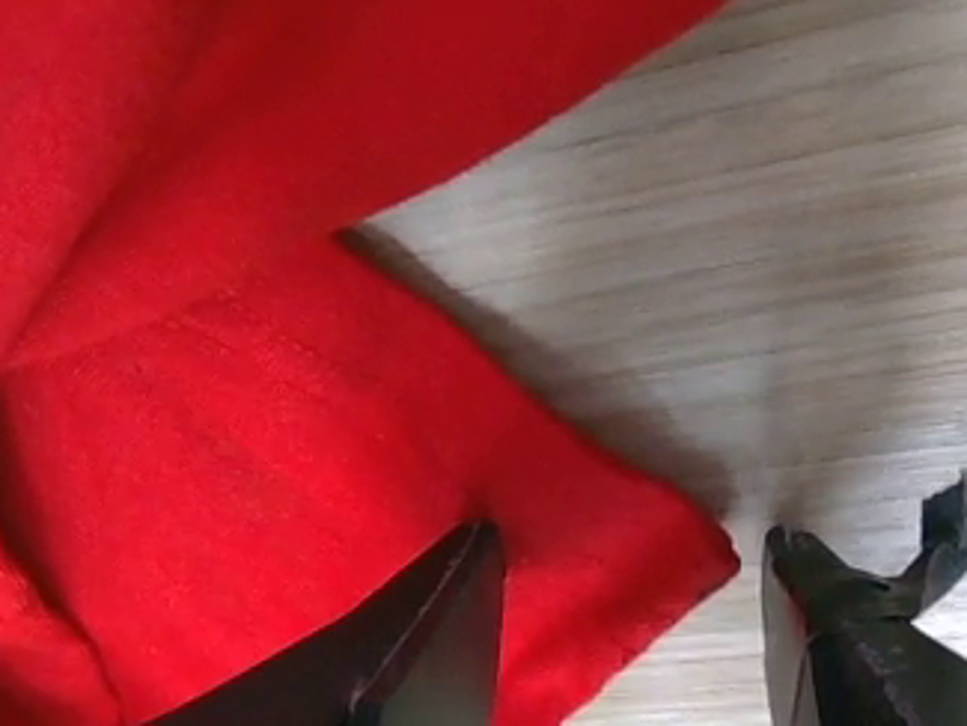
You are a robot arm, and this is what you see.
**Question:** Tell me whether the red cloth at (87,7) sits left of the fingers. Write 1 for yes and 0 for no.
**Answer:** 1

**Question:** From where this photo was taken, how far away is the red cloth at (87,7), in cm? Answer in a sentence.
**Answer:** It's 10.0cm away.

